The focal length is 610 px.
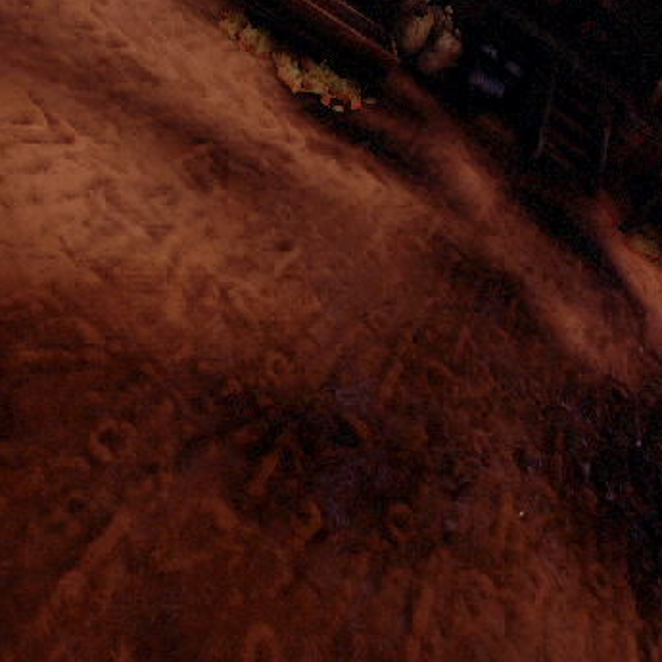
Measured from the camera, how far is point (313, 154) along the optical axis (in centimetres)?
498

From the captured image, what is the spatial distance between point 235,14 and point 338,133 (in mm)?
1486

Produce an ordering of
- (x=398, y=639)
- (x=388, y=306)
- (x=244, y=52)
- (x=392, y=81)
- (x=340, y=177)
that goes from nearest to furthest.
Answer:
(x=398, y=639) → (x=388, y=306) → (x=340, y=177) → (x=244, y=52) → (x=392, y=81)

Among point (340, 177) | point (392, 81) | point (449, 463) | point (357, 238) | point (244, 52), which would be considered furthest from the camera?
point (392, 81)

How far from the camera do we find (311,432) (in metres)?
3.03

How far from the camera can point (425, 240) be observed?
16.6 feet

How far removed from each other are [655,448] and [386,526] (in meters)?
3.14

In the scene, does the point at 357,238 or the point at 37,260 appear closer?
the point at 37,260

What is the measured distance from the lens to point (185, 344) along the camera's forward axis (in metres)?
2.95

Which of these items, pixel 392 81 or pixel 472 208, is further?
pixel 392 81

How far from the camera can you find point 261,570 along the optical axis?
242 cm

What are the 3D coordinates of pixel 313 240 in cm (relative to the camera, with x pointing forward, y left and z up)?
(415, 11, 60)

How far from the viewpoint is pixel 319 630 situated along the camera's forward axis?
7.80 ft

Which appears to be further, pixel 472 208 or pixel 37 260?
pixel 472 208

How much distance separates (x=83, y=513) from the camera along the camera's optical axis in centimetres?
218

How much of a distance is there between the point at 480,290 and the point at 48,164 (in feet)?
10.8

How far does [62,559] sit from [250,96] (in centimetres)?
396

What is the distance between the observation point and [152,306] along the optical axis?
3.00m

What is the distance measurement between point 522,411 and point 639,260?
5069mm

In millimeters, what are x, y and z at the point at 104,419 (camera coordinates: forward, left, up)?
(2458, 905, -355)

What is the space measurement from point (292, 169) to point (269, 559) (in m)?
3.01

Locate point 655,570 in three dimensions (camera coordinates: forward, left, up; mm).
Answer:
(3850, -2061, -1525)

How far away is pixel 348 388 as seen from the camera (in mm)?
3388
